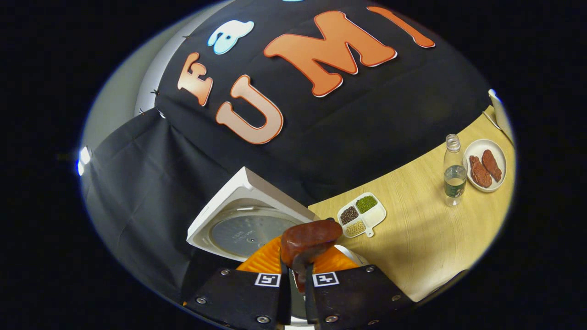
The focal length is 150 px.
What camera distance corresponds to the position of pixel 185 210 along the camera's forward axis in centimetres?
56.6

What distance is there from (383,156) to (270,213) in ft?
1.849

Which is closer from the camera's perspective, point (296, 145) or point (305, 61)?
point (305, 61)

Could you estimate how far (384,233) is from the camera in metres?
0.335

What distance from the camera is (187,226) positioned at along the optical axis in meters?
0.518

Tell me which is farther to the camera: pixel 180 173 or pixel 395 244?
pixel 180 173

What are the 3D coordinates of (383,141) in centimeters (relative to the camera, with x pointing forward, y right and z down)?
(50.5, 35.4, -11.8)

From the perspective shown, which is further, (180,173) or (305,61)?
(180,173)

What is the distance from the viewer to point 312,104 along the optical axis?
49.0cm

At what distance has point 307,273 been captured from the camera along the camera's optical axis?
0.237 feet

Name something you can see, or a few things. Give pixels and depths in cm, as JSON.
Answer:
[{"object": "wooden spoon", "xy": [308, 242], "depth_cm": 7.1}, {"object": "rice cooker", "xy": [243, 215], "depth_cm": 18.0}]

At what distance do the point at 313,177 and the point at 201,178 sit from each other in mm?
667

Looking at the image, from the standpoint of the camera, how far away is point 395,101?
14.94 inches

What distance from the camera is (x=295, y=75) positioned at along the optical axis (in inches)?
16.61

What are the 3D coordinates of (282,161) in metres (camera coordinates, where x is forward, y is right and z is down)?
(0.765, -0.069, -0.037)

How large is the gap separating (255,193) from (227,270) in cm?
10.1

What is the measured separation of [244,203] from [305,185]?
717 millimetres

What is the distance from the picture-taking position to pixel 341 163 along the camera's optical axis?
0.648 metres
